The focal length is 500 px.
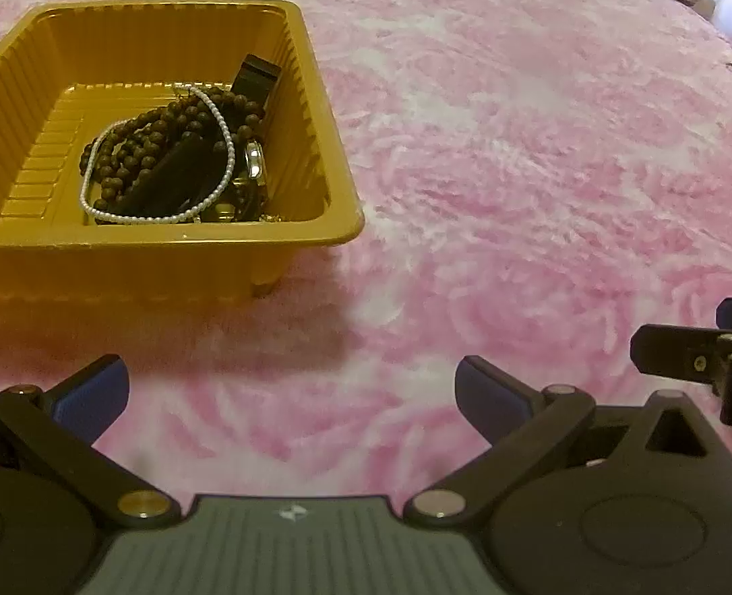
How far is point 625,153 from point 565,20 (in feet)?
1.040

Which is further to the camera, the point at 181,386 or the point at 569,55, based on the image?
the point at 569,55

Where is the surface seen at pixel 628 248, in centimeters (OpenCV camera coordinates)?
(17.1, -2.6, 29.2)

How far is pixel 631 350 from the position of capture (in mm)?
173

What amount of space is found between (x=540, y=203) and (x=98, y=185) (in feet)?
0.884

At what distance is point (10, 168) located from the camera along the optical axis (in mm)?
235

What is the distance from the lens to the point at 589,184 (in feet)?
1.103

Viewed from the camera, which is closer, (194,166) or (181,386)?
(181,386)

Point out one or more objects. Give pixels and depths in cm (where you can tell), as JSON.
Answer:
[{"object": "white pearl necklace", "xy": [227, 139]}, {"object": "pink rose-patterned blanket", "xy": [542, 188], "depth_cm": 32.1}]

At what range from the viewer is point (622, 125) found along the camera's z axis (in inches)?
16.14

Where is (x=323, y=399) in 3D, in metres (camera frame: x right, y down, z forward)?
(-0.016, 0.041, 0.197)

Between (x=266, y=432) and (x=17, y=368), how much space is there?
0.111 m

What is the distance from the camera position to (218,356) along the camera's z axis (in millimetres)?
200

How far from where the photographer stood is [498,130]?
0.361m

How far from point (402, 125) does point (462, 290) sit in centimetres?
15.5

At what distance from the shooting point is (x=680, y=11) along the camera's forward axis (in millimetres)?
741

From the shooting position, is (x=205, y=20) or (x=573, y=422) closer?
(x=573, y=422)

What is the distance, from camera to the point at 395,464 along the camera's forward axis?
184 mm
